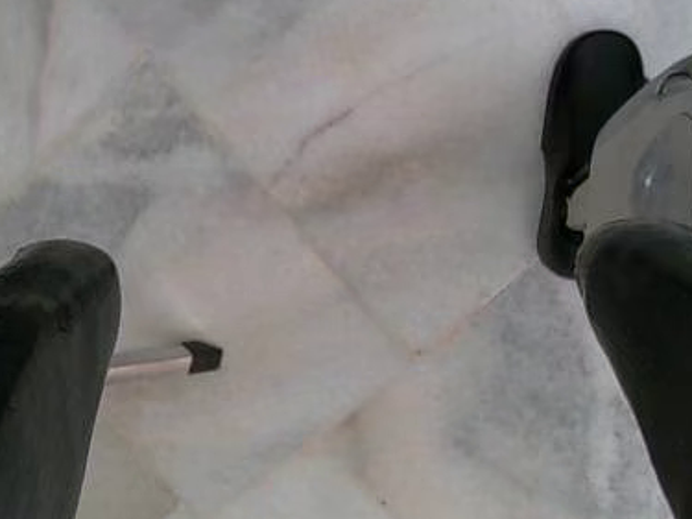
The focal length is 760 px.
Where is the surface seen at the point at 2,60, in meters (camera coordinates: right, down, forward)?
(-0.307, -0.178, 0.651)

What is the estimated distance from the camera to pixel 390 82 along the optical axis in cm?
61.1

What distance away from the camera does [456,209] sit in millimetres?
637

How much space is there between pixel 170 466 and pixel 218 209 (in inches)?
10.15

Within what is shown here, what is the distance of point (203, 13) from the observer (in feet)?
2.03

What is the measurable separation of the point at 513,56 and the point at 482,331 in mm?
232

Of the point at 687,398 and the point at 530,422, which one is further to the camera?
the point at 530,422

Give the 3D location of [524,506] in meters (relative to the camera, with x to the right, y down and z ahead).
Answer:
(0.160, 0.221, 0.694)

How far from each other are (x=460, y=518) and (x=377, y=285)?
23.1 cm

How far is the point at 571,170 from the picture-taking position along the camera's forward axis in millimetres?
589

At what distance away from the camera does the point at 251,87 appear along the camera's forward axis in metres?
0.63

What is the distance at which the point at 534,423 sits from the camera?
0.67 meters

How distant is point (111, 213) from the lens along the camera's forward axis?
67.3 centimetres

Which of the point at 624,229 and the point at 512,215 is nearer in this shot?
the point at 624,229

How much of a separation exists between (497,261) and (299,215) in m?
0.17

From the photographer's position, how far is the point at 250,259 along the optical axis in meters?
0.67

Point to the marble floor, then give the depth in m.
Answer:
[322,2], 0.602 m

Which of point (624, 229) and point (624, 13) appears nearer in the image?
point (624, 229)
